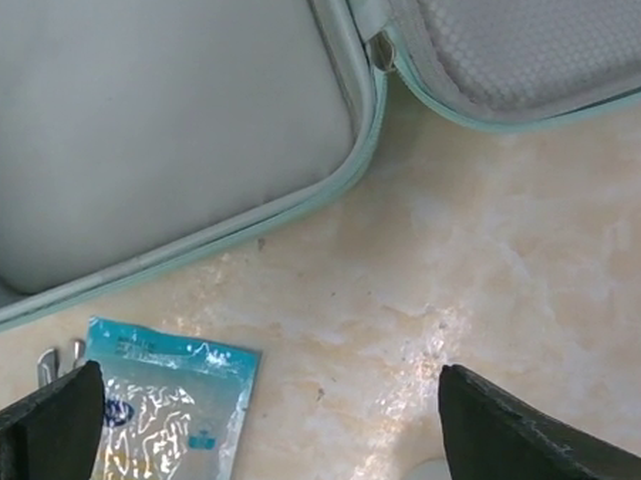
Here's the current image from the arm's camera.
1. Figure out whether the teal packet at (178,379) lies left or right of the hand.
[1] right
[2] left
[2]
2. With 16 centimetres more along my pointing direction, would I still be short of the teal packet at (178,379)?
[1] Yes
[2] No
[2]
